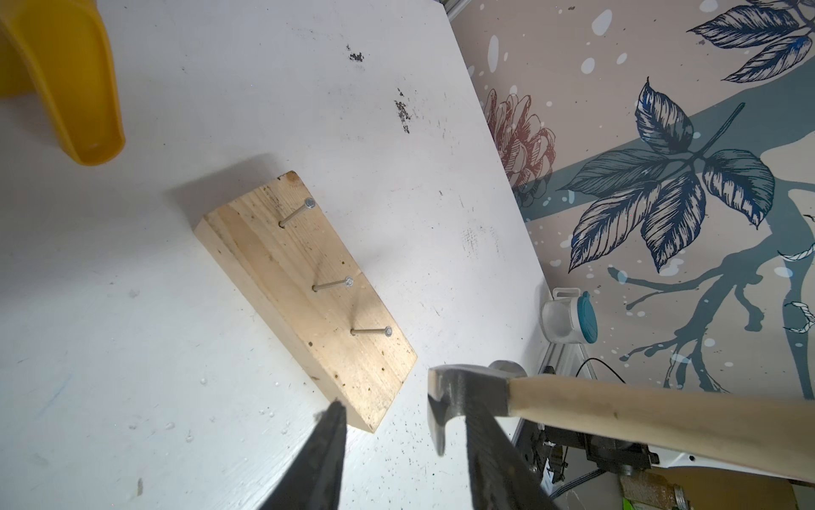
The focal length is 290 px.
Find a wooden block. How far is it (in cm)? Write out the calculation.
Location: (276, 261)
Edge pixels: (239, 197), (396, 393)
Size in the image = √((396 − 239)² + (393 − 197)²) = 251 px
Actual size ≈ 19.9 cm
Distance from the camera = focal length × actual size / size in the image = 290 × 19.9 / 251 = 23.0 cm
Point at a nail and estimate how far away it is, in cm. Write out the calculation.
Location: (310, 204)
Edge pixels: (281, 227), (313, 200)
Size in the image = √((313 − 281)² + (227 − 200)²) = 42 px
Actual size ≈ 3.2 cm
Distance from the camera = focal length × actual size / size in the image = 290 × 3.2 / 42 = 22.1 cm
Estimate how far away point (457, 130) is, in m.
0.536
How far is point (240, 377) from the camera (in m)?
0.215
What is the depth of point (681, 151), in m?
0.495
